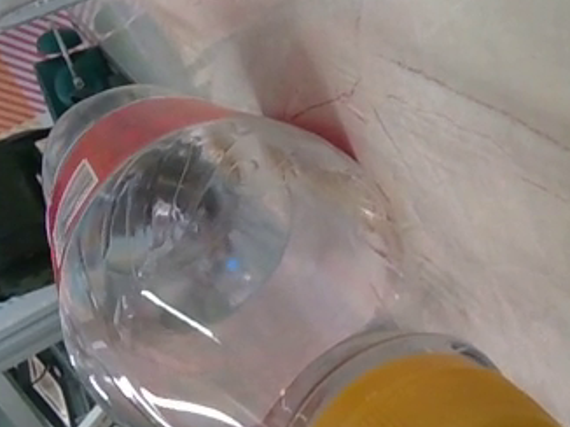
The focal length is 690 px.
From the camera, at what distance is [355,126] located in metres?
0.140

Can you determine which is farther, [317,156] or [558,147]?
[317,156]

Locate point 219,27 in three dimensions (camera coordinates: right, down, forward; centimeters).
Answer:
(-1.8, -5.2, 20.0)

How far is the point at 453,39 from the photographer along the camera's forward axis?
91 mm

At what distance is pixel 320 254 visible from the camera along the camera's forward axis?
0.116m

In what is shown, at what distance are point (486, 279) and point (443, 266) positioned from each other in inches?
0.67

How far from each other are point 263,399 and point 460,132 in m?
0.049

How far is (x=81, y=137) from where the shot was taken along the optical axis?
18.1cm

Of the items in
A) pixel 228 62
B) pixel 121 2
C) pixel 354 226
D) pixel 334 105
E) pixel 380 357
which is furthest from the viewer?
pixel 121 2

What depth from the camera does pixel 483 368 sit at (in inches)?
2.83

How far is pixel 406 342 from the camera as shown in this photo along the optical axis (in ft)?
0.273

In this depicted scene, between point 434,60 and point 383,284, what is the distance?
0.134 ft

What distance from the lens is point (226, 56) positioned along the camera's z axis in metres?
0.210

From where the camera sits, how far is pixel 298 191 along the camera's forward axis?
0.406ft

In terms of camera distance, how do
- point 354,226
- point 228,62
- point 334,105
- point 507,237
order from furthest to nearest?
1. point 228,62
2. point 334,105
3. point 354,226
4. point 507,237

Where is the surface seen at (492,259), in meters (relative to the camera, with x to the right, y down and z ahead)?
(0.035, 0.008, 0.112)

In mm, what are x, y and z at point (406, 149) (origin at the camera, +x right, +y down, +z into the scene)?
(22, -11, 122)

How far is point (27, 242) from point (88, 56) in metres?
0.197

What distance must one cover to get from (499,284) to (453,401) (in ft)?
0.175

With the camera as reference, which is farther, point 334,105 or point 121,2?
point 121,2

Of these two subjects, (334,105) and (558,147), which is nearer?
(558,147)

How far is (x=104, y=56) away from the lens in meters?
0.547

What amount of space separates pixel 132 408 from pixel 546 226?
73 mm
